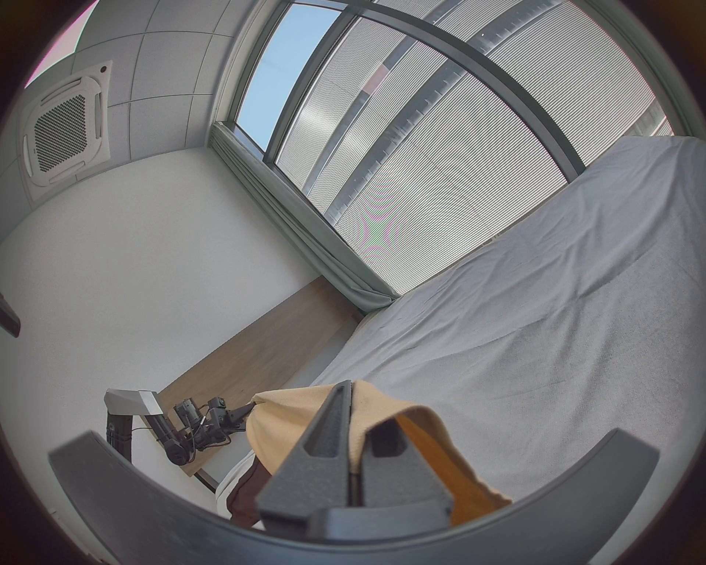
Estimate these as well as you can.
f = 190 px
1. Which one is farther, camera-wise: the spot at (518, 191) or the spot at (324, 234)?
The more distant is the spot at (324, 234).
2. How far is the spot at (324, 234) away from the spot at (318, 244) in meters?
Approximately 0.089 m.
3. As seen in the photo, which lies farther from the camera: the spot at (348, 240) or the spot at (221, 433)?
The spot at (348, 240) sits farther back.
4. Given the spot at (489, 430) and the spot at (384, 218), return the one closer to the camera.
The spot at (489, 430) is closer to the camera.
